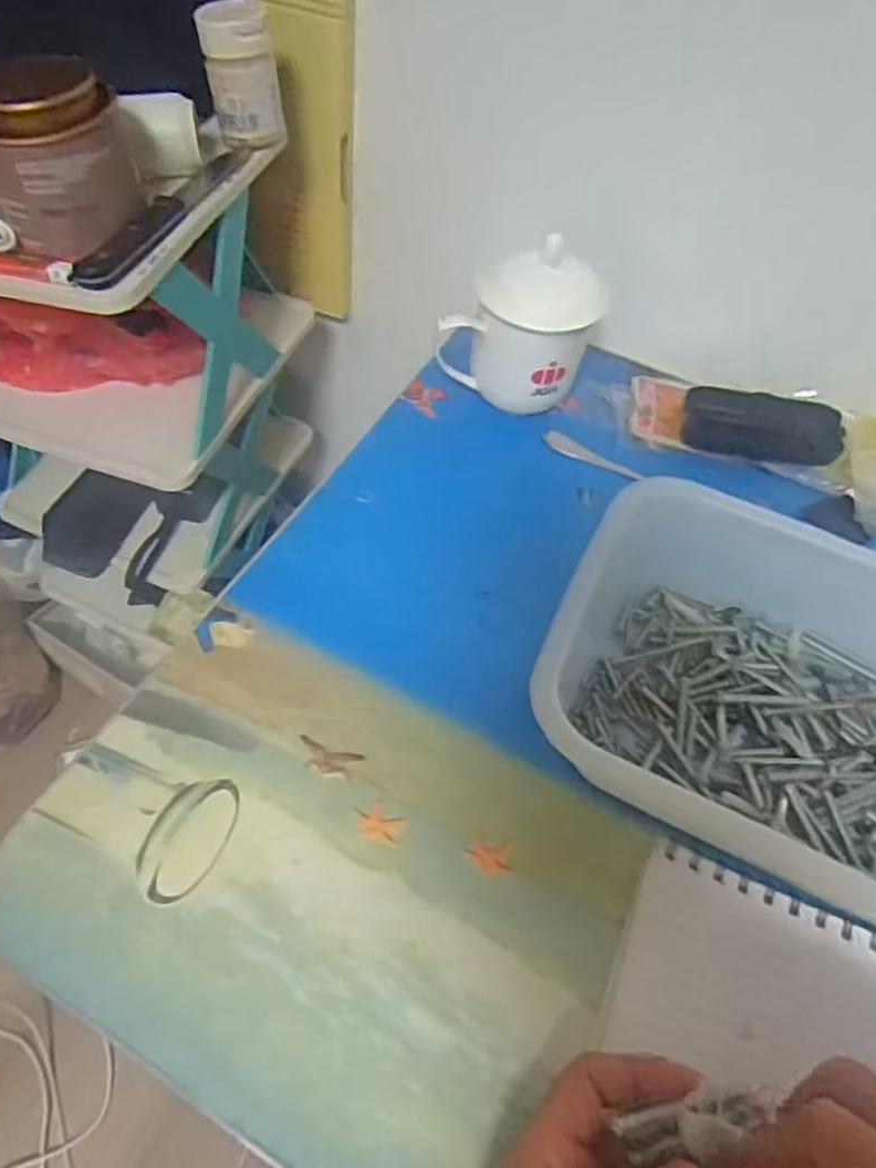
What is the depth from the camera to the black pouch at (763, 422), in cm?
54.9
